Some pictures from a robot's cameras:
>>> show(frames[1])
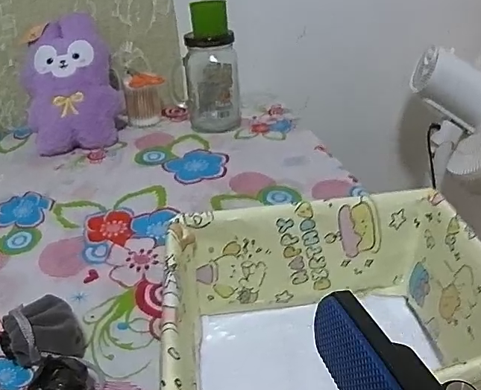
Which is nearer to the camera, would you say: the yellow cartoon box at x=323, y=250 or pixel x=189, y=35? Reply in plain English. When the yellow cartoon box at x=323, y=250 and pixel x=189, y=35 are compared by distance to the camera, the closer is the yellow cartoon box at x=323, y=250.
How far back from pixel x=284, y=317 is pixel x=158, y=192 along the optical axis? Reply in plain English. The camera's distance to pixel x=158, y=192 is greater than its distance to pixel x=284, y=317 by 189 millimetres.
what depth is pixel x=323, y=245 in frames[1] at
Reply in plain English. The distance between the lens and pixel x=323, y=245 in frames[1] is 317 millimetres.
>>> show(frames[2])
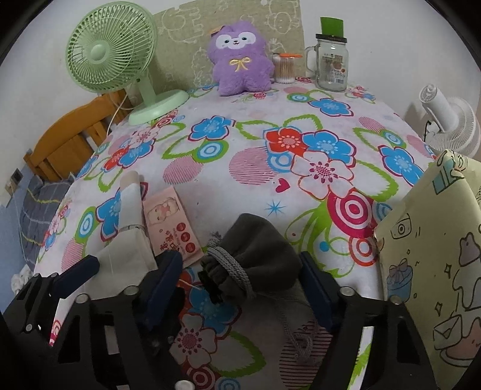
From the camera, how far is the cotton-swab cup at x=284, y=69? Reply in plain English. The distance from the camera to the cotton-swab cup at x=284, y=69 is 347 millimetres.
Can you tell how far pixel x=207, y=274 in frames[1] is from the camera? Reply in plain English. The depth of pixel x=207, y=274 in frames[1] is 314 millimetres.
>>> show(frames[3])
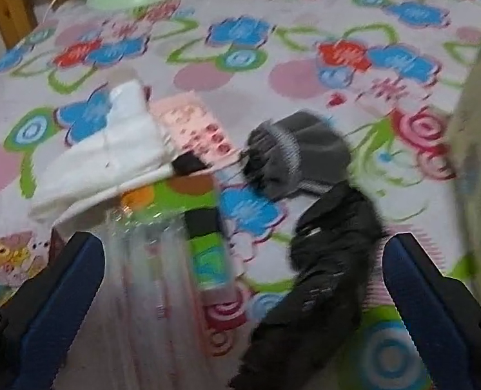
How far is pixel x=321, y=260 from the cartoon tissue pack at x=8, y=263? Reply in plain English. The Euclidean distance from pixel x=321, y=260 to the cartoon tissue pack at x=8, y=263 measures 158 millimetres.
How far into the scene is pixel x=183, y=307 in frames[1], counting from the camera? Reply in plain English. Looking through the camera, pixel x=183, y=307 in frames[1] is about 245 millimetres away.
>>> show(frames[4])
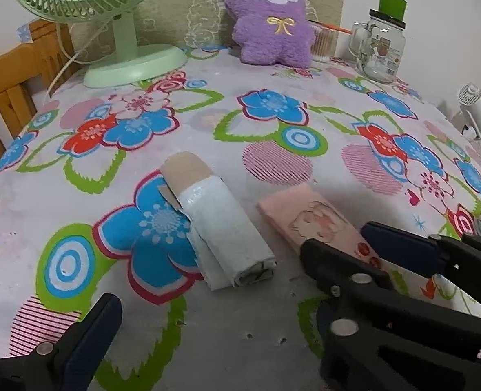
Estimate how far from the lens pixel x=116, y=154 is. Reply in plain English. From the viewpoint of this photo, pixel x=116, y=154 is 188 millimetres away.
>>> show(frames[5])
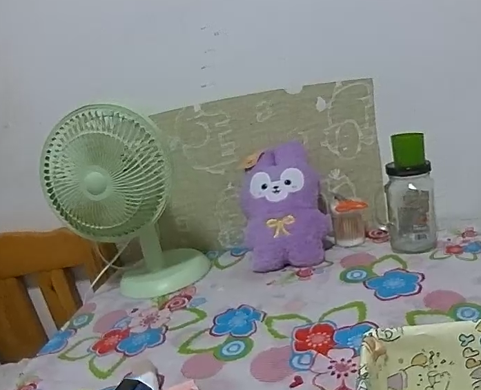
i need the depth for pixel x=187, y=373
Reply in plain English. Pixel x=187, y=373 has a depth from the camera of 450 millimetres.
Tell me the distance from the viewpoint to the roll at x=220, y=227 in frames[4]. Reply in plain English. The distance between the camera and the roll at x=220, y=227 in frames[4] comes out to 126 millimetres.
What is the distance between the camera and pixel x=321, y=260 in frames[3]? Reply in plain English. Seen from the camera, pixel x=321, y=260 in frames[3] lies at a depth of 154 millimetres.
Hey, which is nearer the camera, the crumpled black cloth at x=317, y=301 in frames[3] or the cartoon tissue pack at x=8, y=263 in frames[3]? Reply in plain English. Looking at the crumpled black cloth at x=317, y=301 in frames[3] and the cartoon tissue pack at x=8, y=263 in frames[3], what sits nearer the lens is the crumpled black cloth.
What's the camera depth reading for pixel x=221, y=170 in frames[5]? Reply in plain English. Pixel x=221, y=170 in frames[5] has a depth from the camera of 808 millimetres.
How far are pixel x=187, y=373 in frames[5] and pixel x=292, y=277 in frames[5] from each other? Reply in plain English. The distance from pixel x=187, y=373 in frames[5] to pixel x=292, y=277 in frames[5] is 250 millimetres.
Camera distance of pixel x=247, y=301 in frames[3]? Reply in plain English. Looking through the camera, pixel x=247, y=301 in frames[3] is about 191 millimetres away.
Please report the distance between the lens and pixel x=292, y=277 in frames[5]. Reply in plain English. The z-distance from the camera to pixel x=292, y=277 in frames[5] is 640 millimetres.
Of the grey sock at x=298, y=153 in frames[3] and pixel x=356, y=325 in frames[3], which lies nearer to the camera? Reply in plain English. Checking the grey sock at x=298, y=153 in frames[3] against pixel x=356, y=325 in frames[3], the one with less depth is pixel x=356, y=325 in frames[3].
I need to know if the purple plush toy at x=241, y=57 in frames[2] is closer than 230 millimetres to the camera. Nope
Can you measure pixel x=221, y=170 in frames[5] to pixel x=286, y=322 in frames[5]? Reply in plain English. Pixel x=286, y=322 in frames[5] lies at a distance from pixel x=221, y=170 in frames[5] of about 371 millimetres.
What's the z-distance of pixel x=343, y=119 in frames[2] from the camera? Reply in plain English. Looking through the camera, pixel x=343, y=119 in frames[2] is about 241 millimetres away.
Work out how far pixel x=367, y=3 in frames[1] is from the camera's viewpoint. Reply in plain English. The camera is separated from pixel x=367, y=3 in frames[1] by 775 millimetres.
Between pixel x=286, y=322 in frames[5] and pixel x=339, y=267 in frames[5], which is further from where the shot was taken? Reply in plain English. Comparing pixel x=339, y=267 in frames[5] with pixel x=286, y=322 in frames[5], the object at greater depth is pixel x=339, y=267 in frames[5].
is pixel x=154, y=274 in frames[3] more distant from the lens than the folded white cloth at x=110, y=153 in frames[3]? Nope
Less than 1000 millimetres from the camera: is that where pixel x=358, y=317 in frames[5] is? Yep
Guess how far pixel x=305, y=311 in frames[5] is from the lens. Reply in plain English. Looking through the camera, pixel x=305, y=311 in frames[5] is about 529 millimetres away.
